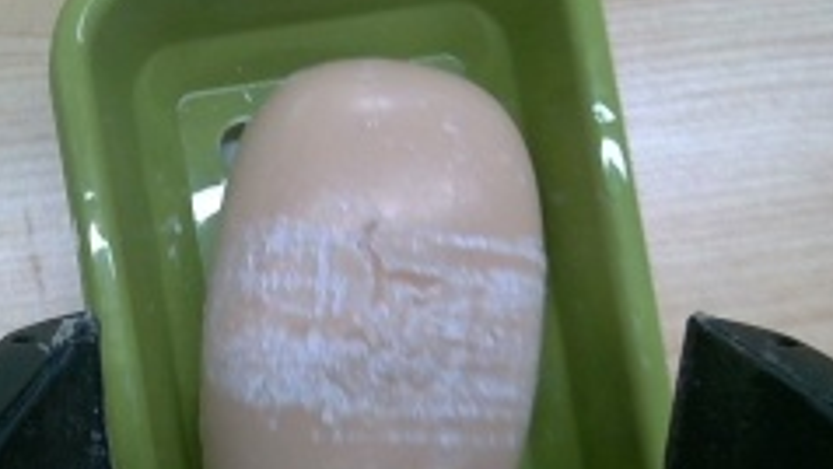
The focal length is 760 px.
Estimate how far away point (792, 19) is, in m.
0.166
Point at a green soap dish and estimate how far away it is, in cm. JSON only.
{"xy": [603, 348], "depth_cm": 13.3}
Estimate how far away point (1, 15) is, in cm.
16.0
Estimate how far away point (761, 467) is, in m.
0.083
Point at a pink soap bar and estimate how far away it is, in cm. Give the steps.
Position in the image: (372, 323)
Edges: (204, 320), (539, 334)
Span in the image = √((539 - 204)² + (334 - 320)²) = 335 px
True span ≈ 5.6 cm
Depth = focal length · true span / span in the image = 760 · 5.6 / 335 = 12.7 cm
